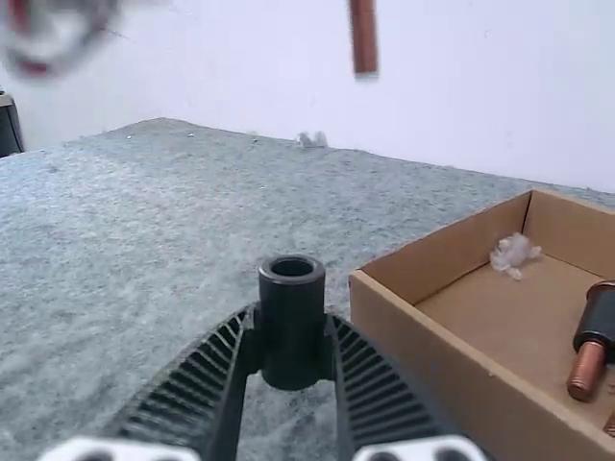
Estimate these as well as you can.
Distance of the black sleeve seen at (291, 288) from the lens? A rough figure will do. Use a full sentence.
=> Looking through the camera, the black sleeve seen at (291, 288) is about 4 in away.
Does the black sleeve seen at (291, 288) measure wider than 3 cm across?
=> No.
